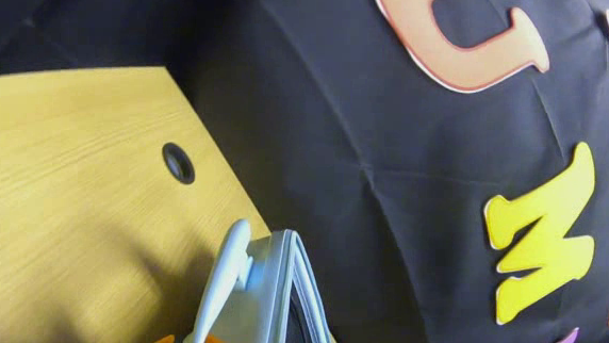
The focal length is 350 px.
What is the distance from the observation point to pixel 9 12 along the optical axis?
0.33 m

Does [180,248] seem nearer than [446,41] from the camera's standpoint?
Yes

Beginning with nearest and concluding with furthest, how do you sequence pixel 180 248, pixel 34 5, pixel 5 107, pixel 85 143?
pixel 5 107, pixel 85 143, pixel 180 248, pixel 34 5

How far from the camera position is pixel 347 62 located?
46.0cm

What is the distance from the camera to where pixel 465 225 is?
0.53 meters

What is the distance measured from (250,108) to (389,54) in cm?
22.3

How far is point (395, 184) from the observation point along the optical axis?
0.51 m

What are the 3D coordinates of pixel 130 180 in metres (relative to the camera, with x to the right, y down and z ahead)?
(-0.143, 0.007, 0.255)

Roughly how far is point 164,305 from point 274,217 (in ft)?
1.06

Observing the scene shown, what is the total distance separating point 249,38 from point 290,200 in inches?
10.95

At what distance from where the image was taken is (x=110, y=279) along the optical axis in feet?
0.59

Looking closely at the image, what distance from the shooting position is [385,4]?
0.44m

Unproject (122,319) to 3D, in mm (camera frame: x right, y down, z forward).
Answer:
(-107, 106, 171)

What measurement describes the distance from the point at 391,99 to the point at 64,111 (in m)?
0.41

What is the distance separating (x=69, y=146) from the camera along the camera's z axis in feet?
0.66

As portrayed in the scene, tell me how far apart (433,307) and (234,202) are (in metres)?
0.44

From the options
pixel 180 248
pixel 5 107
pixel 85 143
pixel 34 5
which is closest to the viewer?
pixel 5 107

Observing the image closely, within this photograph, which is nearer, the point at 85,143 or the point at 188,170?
the point at 85,143

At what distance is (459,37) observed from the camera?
44.9cm

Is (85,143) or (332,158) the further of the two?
(332,158)

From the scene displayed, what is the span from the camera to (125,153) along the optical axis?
0.27 m

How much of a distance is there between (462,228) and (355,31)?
1.244ft

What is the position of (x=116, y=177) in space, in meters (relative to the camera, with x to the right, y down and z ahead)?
(-0.147, 0.004, 0.239)
